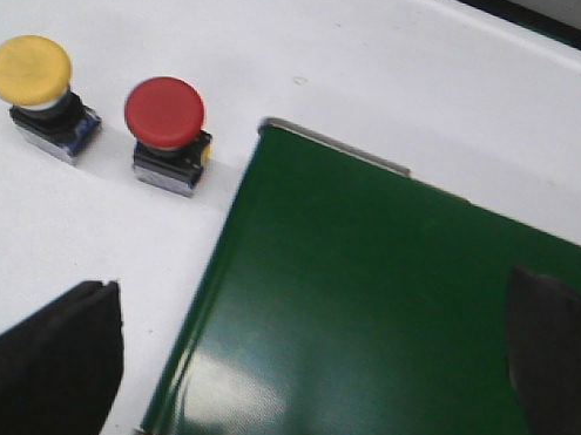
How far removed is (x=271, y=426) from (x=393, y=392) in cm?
5.6

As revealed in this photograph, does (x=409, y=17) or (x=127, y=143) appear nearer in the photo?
(x=127, y=143)

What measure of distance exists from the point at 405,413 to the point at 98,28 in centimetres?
29.7

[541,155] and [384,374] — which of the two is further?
[541,155]

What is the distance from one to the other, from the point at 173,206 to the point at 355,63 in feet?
0.523

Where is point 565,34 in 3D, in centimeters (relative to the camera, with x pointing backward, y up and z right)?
(-42.5, 13.9, 20.8)

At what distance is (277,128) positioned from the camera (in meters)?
0.291

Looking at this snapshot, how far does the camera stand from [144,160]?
31.2 centimetres

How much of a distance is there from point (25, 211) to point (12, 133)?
5.0cm

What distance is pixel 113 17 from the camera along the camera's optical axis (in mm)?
379

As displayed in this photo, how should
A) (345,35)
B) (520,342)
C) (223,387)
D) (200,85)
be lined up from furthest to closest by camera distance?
(345,35)
(200,85)
(223,387)
(520,342)

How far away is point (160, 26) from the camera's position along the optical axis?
38.2cm

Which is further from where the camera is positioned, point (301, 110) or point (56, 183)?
point (301, 110)

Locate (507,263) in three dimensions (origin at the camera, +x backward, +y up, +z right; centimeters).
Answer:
(-28.4, -2.3, 10.8)

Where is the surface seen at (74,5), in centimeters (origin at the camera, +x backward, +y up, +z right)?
(-37.8, 13.9, -14.1)

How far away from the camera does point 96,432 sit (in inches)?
3.77

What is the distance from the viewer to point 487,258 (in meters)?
0.284

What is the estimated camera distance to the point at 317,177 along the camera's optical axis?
28.6 centimetres

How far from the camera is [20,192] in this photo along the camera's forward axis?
0.335 m

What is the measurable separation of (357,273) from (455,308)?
0.050 m

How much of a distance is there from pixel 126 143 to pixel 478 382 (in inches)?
9.32

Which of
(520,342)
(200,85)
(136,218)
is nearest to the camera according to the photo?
(520,342)

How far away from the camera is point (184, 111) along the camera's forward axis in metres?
0.281
